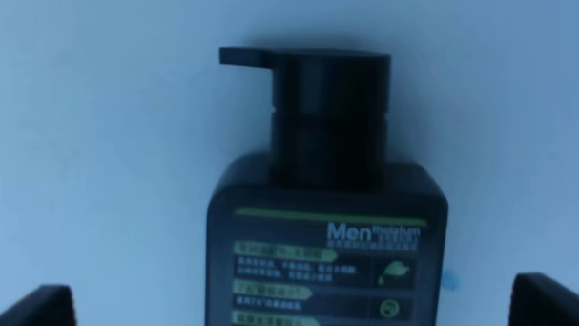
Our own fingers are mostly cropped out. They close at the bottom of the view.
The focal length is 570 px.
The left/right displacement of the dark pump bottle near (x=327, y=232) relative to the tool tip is 1.0 cm right.
